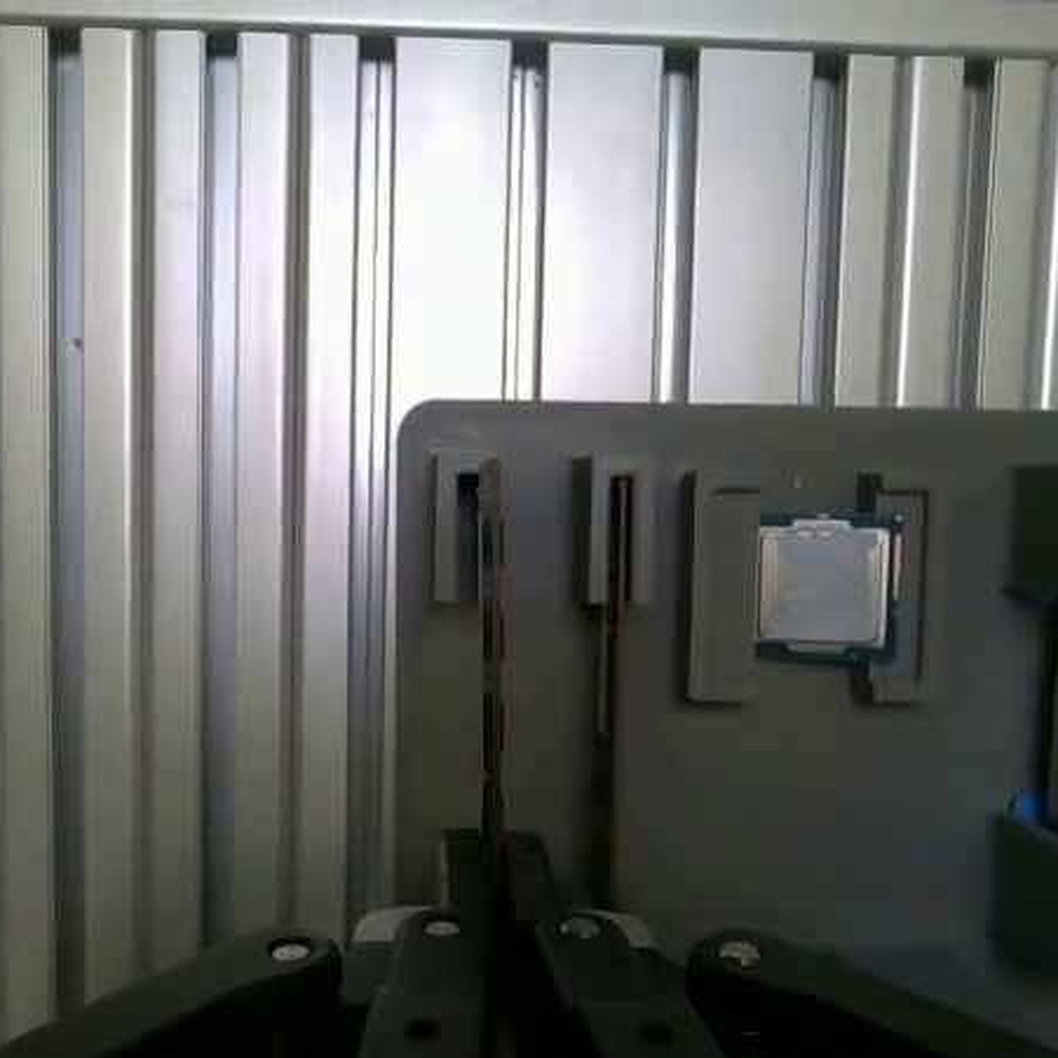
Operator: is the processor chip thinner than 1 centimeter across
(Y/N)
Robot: N
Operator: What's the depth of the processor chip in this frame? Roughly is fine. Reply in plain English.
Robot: That's 23 centimeters.
